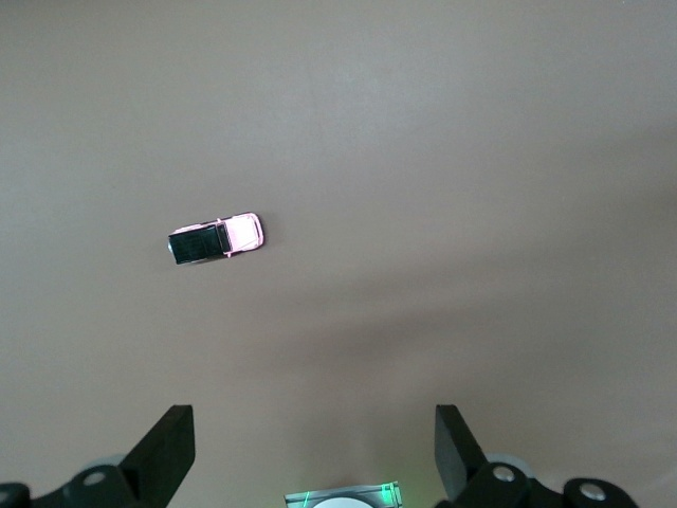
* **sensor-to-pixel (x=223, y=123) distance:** 578 mm
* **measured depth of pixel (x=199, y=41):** 557 mm
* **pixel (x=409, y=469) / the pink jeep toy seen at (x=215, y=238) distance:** 486 mm
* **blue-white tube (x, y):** Not in view
